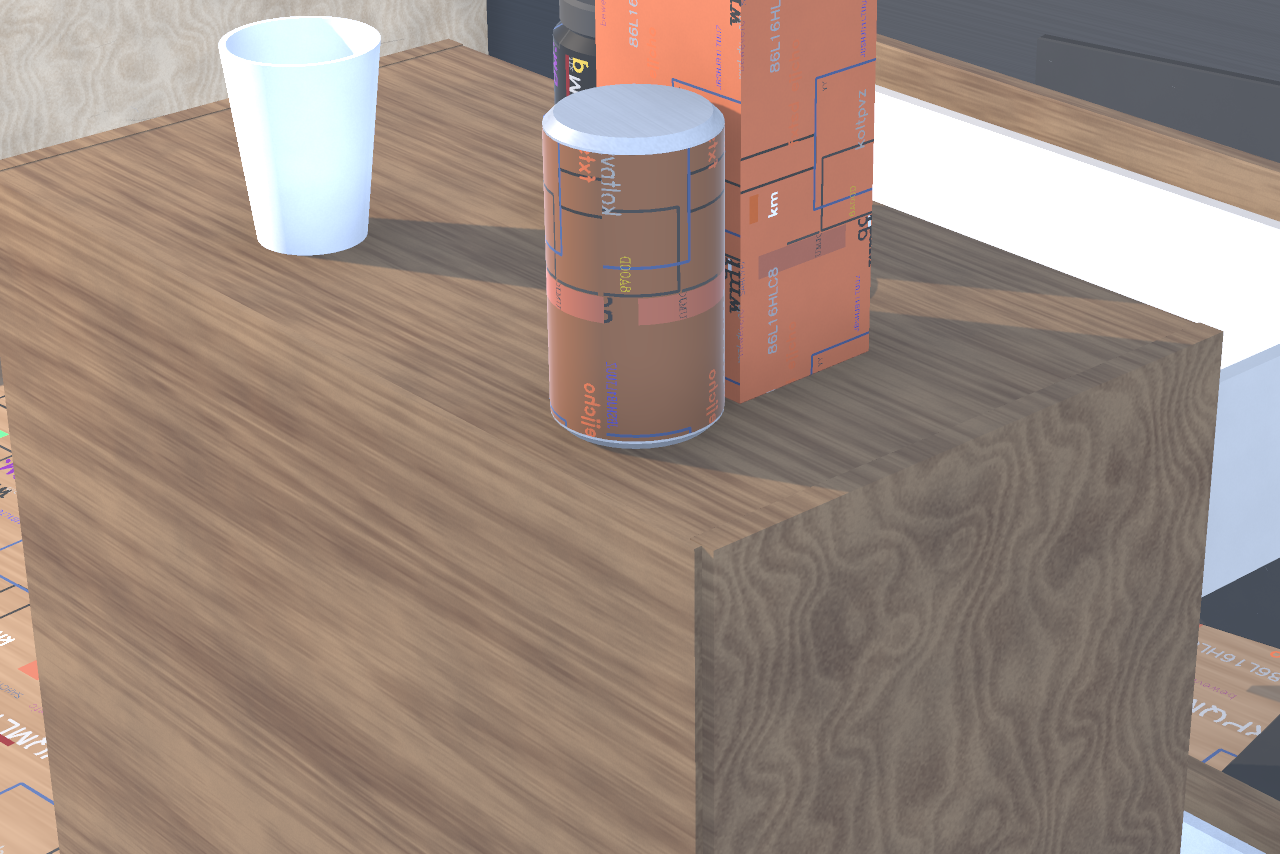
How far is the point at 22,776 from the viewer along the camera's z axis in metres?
1.668

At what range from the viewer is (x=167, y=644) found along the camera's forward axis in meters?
1.330

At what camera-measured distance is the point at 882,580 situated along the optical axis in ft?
3.477

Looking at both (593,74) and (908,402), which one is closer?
(908,402)

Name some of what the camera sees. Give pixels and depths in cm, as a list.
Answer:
- cup (305, 127): 120.6 cm

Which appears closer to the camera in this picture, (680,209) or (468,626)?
(680,209)

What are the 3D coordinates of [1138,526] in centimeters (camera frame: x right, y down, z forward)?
(20.1, 4.0, 115.8)

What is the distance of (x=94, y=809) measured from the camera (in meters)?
1.449

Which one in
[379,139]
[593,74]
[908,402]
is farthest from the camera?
[379,139]

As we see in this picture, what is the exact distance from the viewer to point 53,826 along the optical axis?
162.1 cm

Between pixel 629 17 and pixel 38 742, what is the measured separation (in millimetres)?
793

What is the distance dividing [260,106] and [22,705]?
651 millimetres

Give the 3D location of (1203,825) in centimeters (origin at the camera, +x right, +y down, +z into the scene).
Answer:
(27.5, 19.4, 140.4)

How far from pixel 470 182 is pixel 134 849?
0.382 metres

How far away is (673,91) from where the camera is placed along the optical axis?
1.056 m

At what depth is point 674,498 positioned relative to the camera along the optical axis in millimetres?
1029

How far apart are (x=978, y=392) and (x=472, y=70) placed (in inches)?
17.51

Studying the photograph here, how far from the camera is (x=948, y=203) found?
1.518 m
